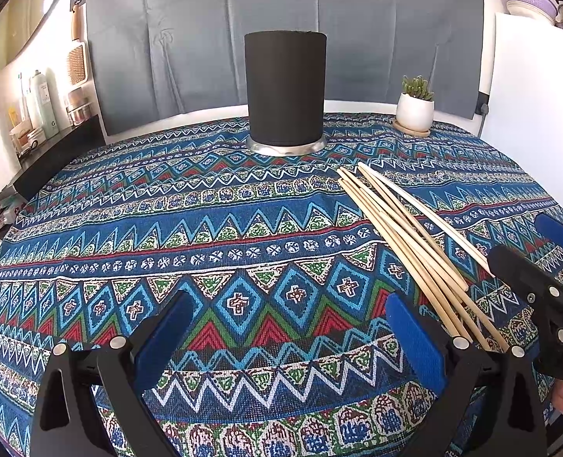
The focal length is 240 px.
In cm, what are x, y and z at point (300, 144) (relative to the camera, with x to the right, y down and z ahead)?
(2.5, -10.9, 29.8)

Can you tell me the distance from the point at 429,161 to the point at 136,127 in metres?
0.660

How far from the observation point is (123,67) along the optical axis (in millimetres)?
394

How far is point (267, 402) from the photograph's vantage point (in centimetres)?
9.7

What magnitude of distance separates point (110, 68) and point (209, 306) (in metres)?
0.642

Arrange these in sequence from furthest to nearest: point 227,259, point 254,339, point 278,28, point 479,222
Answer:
point 278,28, point 479,222, point 227,259, point 254,339

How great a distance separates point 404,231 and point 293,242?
0.311 feet

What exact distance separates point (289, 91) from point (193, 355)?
10.89 inches

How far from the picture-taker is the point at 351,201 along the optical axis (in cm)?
22.3

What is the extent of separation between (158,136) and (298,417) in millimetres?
478

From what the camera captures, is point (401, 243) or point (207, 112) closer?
point (401, 243)

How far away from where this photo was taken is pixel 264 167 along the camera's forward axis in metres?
0.274

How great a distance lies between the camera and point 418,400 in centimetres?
8.7

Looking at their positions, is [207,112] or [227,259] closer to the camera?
[227,259]

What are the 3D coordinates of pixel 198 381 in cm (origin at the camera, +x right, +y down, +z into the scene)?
(-4.5, 8.2, 10.5)

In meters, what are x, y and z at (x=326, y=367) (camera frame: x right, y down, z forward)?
(0.024, 0.075, 0.111)

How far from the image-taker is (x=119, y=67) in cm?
39.0

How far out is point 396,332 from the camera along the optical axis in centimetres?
9.2

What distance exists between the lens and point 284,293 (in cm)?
15.0

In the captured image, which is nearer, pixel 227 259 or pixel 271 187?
pixel 227 259

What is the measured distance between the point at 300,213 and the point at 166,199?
141 mm

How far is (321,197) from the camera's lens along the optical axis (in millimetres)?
222

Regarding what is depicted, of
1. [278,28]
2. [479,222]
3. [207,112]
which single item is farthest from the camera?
[207,112]
